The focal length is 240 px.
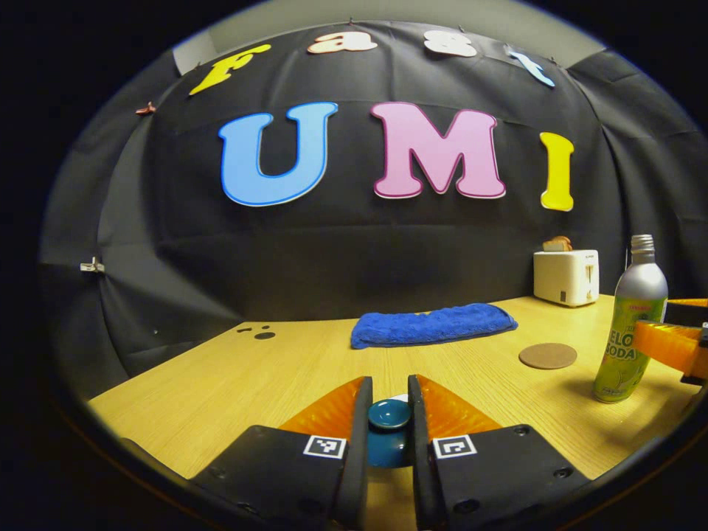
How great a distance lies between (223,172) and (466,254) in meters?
0.723

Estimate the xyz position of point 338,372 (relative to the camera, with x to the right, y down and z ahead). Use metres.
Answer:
(-0.031, 0.194, 0.347)

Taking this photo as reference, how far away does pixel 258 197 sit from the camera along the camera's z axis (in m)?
0.550

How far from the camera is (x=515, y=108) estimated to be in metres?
0.458

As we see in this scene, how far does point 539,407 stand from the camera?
0.141 m

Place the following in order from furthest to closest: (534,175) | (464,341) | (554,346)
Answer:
(534,175) → (464,341) → (554,346)

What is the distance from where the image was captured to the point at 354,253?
24.04 inches

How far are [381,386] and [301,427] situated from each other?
0.783 feet

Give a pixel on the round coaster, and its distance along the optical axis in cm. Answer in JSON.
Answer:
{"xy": [548, 357], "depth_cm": 23.0}

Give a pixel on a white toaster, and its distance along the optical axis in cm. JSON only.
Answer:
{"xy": [566, 276], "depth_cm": 42.1}

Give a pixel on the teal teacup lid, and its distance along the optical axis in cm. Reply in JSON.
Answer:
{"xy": [389, 415], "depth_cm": 9.5}

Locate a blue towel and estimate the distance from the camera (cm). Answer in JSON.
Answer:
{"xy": [433, 325], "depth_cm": 45.6}

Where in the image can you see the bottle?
(628,325)

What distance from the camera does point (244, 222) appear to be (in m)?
0.578

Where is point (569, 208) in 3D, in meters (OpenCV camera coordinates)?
(0.672, -0.219, 0.494)

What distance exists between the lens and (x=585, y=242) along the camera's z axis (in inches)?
19.78

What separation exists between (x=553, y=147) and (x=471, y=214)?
0.425 metres

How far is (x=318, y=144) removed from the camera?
1.723 ft

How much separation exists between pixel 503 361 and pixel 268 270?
1.950ft

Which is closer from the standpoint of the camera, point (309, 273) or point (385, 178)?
point (385, 178)

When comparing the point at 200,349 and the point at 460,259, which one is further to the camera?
the point at 460,259

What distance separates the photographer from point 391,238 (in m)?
0.598
